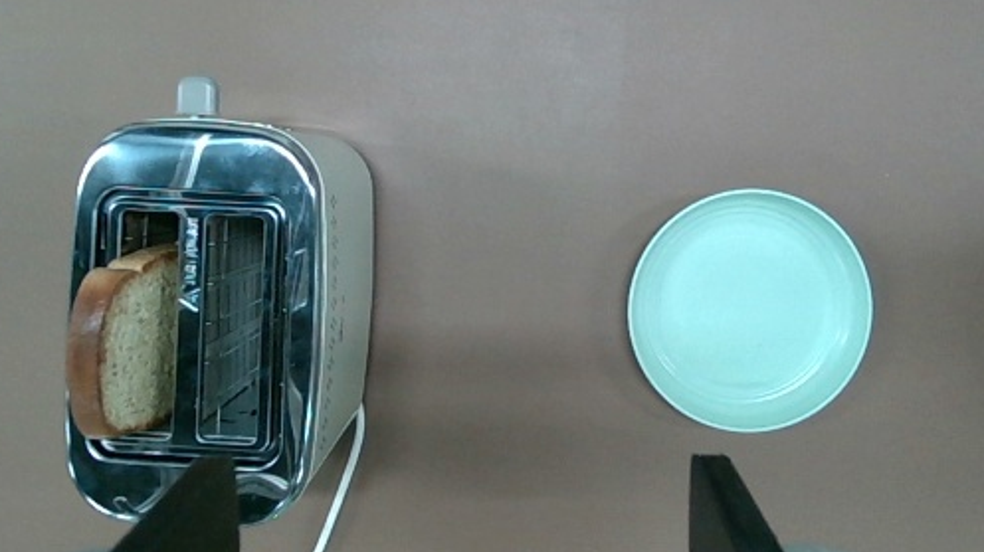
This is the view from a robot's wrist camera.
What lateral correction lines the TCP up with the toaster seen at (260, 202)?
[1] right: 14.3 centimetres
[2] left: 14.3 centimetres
[2]
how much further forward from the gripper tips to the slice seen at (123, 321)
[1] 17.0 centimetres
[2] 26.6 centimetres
[2]
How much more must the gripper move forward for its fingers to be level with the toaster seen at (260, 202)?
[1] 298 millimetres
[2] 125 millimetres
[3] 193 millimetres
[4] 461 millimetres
[1]
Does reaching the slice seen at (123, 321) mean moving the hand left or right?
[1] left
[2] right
[1]
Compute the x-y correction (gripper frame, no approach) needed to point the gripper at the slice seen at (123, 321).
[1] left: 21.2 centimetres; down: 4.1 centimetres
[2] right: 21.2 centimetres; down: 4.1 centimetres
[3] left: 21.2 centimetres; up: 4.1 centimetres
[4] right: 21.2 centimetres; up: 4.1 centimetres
[1]
